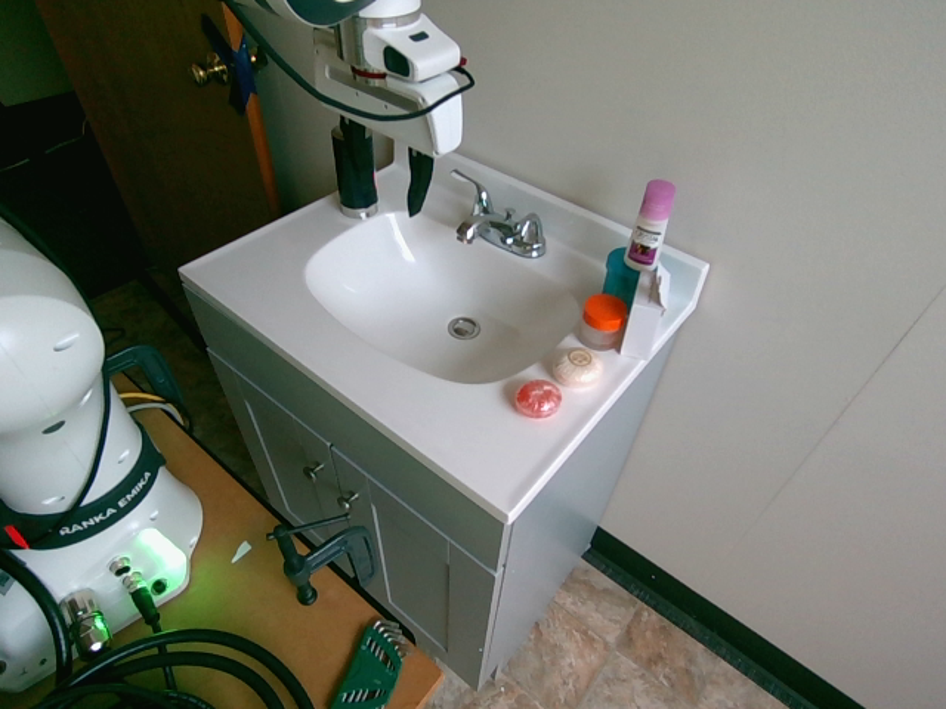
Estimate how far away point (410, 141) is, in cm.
61.0
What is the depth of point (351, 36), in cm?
54.8
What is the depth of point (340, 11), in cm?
47.4
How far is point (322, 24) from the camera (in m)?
0.618
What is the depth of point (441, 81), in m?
0.558
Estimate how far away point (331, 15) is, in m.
0.474
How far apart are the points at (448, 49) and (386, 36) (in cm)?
5.8
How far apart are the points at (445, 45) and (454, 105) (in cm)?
5.3
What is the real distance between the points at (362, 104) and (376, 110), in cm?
2.1
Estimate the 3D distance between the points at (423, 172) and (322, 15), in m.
0.203
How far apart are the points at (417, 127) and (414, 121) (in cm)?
0.6
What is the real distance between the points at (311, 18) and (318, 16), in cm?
0.6
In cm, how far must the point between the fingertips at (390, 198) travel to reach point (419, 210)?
4.8
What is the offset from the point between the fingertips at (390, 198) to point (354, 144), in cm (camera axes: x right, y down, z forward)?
-3.9, -5.6, -3.0
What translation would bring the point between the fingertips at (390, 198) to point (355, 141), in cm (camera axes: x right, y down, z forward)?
-3.7, -5.8, -3.4
